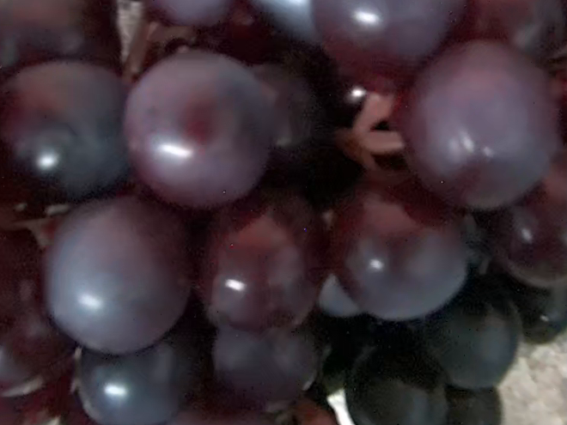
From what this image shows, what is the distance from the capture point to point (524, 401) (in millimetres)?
152

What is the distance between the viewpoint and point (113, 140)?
0.084m

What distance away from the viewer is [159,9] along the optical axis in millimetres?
89

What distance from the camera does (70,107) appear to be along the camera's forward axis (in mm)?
82
